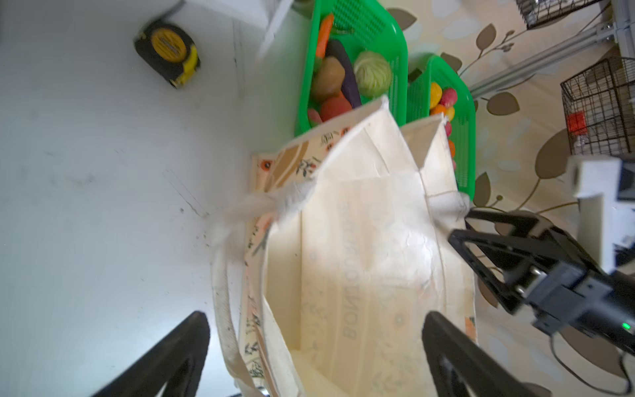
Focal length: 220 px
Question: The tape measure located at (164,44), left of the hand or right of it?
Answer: Left.

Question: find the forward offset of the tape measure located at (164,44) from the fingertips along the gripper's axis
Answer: 31.5 centimetres.

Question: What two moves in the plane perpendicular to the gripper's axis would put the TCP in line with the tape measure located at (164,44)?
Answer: Left: 21.4 centimetres, up: 13.0 centimetres.

